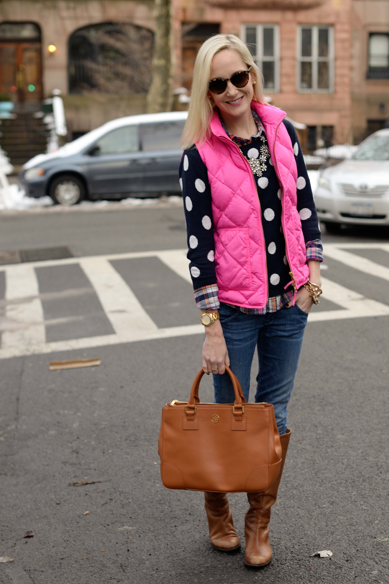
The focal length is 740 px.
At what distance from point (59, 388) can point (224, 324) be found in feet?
9.07

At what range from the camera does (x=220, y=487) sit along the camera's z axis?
110 inches

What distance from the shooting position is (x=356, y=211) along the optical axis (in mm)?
11254

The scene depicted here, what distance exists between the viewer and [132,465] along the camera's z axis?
410 centimetres

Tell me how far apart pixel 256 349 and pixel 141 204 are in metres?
10.6

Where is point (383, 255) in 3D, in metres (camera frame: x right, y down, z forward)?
(2.65, -0.51, 10.36)

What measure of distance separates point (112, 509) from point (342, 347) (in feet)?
10.2

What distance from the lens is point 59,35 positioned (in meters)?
30.2

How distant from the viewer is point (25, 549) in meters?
3.29

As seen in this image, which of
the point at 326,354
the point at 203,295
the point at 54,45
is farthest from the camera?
the point at 54,45

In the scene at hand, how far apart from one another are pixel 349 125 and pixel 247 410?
31165 mm

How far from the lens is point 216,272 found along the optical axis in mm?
2932

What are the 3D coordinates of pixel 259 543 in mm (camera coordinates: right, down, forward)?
(270, 1045, 3073)

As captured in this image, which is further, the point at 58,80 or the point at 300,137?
the point at 58,80

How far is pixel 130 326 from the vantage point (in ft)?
23.3

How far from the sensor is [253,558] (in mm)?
3034

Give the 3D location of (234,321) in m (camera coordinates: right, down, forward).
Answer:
(0.16, 0.12, 2.96)

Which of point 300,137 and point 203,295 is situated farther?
point 300,137

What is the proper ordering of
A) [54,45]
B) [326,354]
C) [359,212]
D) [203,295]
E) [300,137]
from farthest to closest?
[54,45]
[300,137]
[359,212]
[326,354]
[203,295]

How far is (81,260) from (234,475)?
796cm

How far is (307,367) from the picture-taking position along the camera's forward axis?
5701 millimetres

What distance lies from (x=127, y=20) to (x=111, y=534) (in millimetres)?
29706

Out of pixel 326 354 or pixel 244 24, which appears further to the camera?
pixel 244 24
